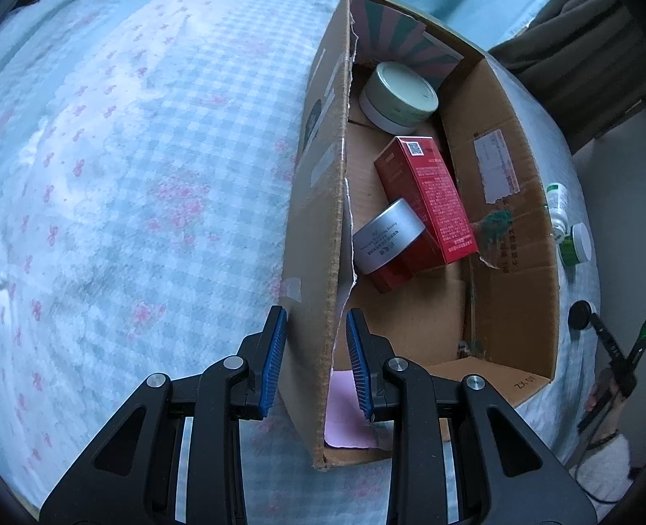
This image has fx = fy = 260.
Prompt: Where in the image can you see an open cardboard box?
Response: (318,227)

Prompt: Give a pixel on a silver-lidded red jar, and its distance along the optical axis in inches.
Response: (385,241), 6.0 inches

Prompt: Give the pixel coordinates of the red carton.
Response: (425,198)

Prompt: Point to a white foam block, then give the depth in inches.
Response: I don't see the white foam block anywhere in the frame.

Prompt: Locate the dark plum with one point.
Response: This image doesn't seem to have a dark plum in it.

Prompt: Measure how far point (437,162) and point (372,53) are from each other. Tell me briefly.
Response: My estimate is 5.6 inches.

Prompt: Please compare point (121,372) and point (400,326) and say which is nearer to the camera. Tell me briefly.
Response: Point (121,372), I think.

